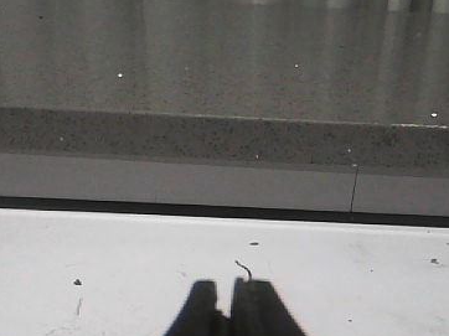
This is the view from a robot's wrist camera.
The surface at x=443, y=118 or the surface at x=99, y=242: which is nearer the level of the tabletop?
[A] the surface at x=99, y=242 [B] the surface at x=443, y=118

A

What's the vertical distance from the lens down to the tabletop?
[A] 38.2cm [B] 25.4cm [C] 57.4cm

B

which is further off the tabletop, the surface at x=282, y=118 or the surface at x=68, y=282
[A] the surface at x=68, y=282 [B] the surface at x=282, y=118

B

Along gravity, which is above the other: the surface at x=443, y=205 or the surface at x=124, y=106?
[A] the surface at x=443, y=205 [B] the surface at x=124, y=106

B

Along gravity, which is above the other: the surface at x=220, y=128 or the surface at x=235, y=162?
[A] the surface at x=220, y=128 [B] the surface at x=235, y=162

A

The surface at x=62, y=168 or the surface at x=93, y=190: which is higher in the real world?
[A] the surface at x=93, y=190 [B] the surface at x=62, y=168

B

